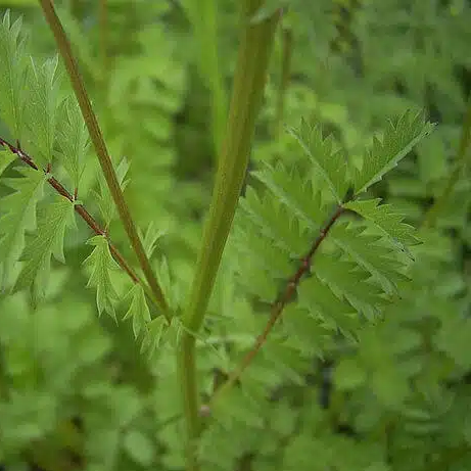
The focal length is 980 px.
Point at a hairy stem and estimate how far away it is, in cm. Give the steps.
Location: (280, 307)
Edge pixels: (213, 405), (341, 206)
Apparent size = √((341 - 213)² + (405 - 206)²) = 237 px
Physical size ≈ 5.3 cm
Distance = focal length × physical size / apparent size = 980 × 5.3 / 237 = 21.9 cm
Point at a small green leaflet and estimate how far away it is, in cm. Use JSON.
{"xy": [7, 71], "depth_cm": 18.2}
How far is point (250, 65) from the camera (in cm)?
16.5
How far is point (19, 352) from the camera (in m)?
0.301
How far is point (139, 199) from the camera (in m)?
0.327
